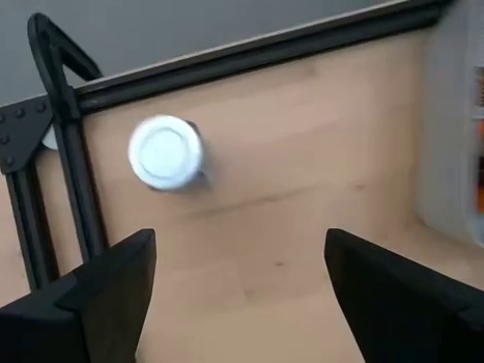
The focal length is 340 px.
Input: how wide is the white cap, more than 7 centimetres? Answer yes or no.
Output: No.
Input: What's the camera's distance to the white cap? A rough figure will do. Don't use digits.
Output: Twenty centimetres.
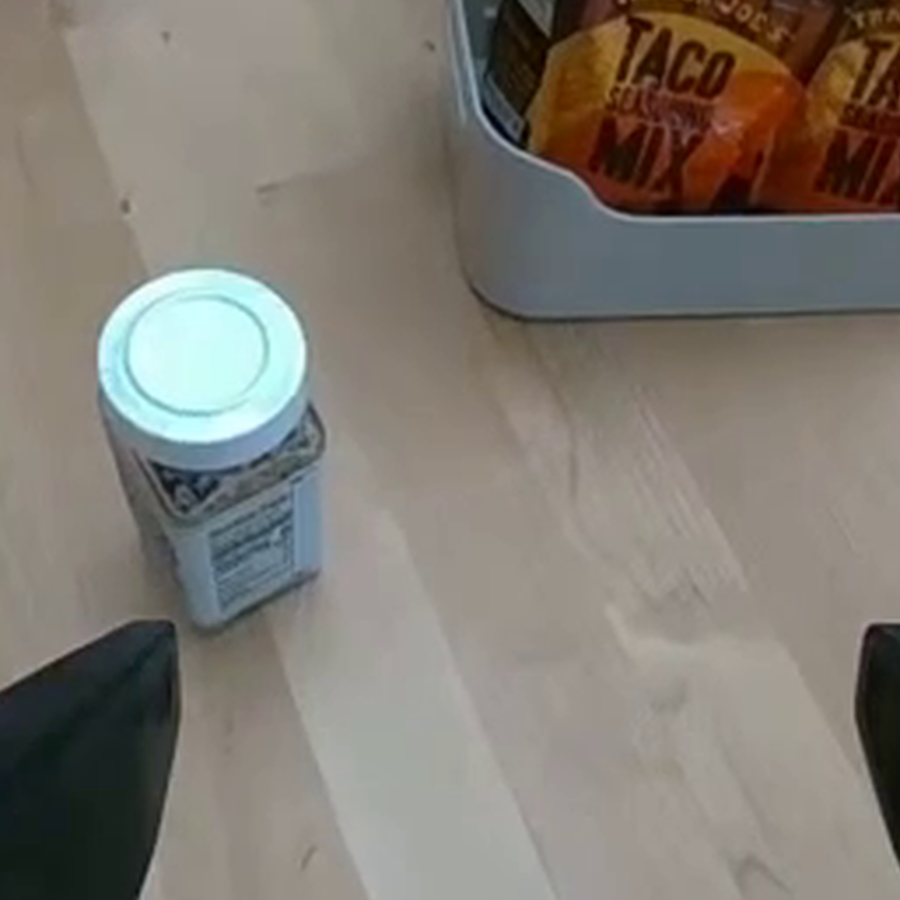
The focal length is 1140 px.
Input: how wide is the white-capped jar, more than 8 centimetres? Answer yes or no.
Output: No.
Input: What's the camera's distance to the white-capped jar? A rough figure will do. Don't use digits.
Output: Twenty-four centimetres.
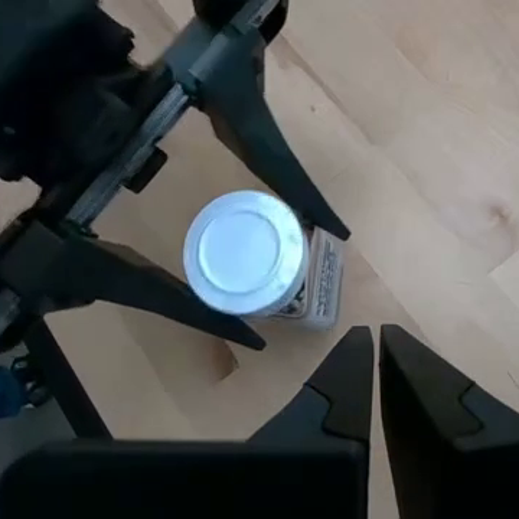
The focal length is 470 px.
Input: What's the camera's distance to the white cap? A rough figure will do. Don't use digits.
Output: Seventeen centimetres.
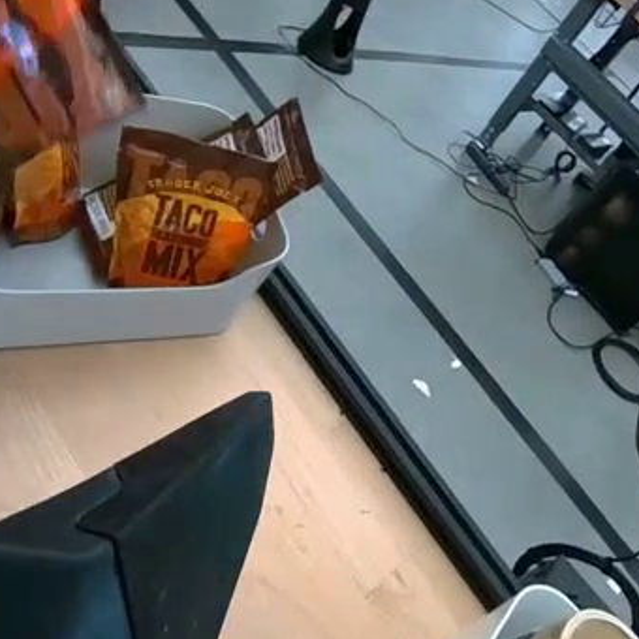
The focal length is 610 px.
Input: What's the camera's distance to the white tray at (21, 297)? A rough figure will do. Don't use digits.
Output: Twenty-nine centimetres.
